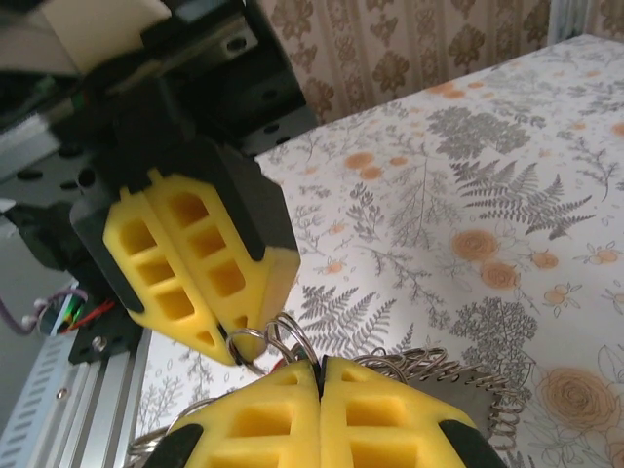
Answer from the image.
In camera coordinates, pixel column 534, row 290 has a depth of 0.29 metres.
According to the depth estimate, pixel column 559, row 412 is 0.23 metres from the camera.
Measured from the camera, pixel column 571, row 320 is 0.27 metres away.
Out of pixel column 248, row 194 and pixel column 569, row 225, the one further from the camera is pixel column 569, row 225.
